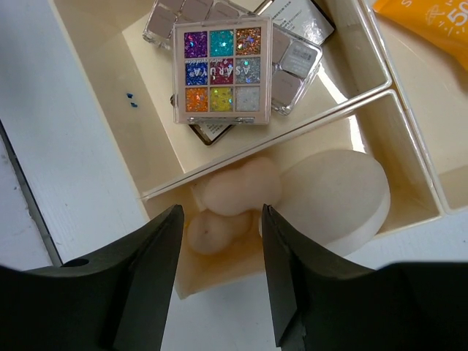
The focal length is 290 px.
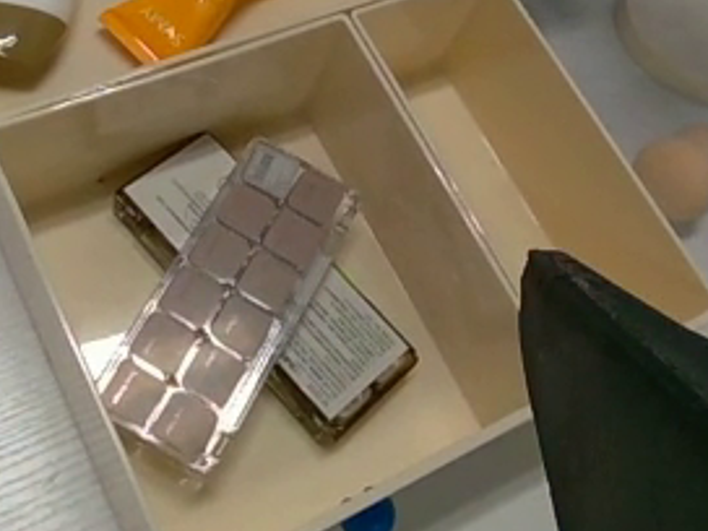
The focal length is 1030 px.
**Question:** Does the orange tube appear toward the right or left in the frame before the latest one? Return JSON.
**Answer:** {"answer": "right"}

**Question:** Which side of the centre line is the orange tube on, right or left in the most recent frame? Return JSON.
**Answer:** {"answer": "left"}

